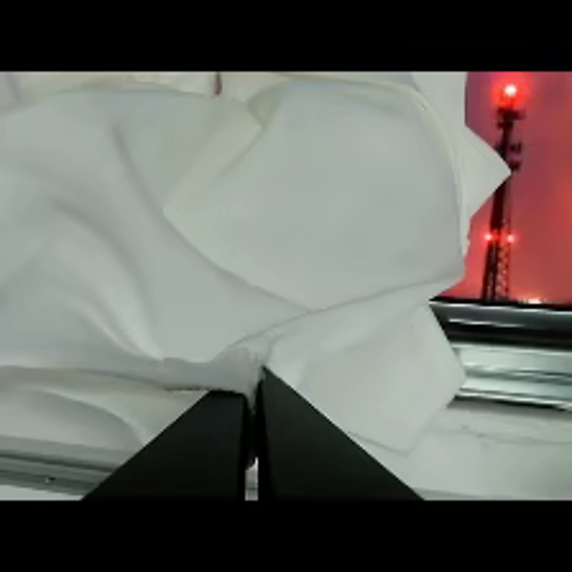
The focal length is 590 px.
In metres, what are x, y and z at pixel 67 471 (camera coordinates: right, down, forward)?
(-0.147, 0.127, 0.477)

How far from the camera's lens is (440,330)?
370 millimetres

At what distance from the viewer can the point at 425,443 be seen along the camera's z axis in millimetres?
401

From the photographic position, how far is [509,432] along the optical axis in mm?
389

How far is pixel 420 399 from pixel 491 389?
0.054m

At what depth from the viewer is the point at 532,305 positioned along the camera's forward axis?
0.375m

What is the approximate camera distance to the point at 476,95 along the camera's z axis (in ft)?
1.158

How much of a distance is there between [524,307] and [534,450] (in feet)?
0.314

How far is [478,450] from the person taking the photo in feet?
1.297

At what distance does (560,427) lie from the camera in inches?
15.05

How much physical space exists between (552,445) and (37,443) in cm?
38.5

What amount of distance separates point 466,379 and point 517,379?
0.033 metres

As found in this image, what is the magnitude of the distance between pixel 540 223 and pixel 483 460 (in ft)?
0.525

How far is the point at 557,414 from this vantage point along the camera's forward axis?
15.02 inches

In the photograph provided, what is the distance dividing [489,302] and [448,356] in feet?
0.147

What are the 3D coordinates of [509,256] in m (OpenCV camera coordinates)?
(0.165, -0.037, 0.371)

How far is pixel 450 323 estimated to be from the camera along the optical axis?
38.5 cm

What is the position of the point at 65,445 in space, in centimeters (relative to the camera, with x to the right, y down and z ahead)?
(-14.8, 10.5, 47.5)
